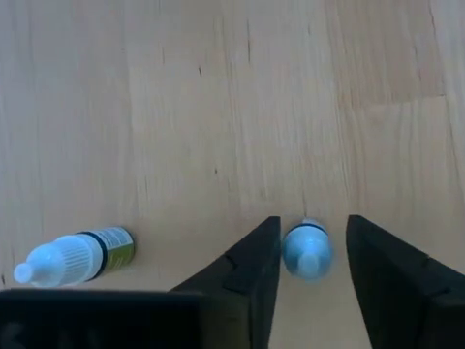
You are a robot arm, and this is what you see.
> Figure out the length of the small bottle seen at (66, 262). In cm, please. A rough figure will do. Number only.
4
> What's the range from the camera to the small bottle seen at (66, 262)? In cm, please. A rough figure will do. Number only.
10
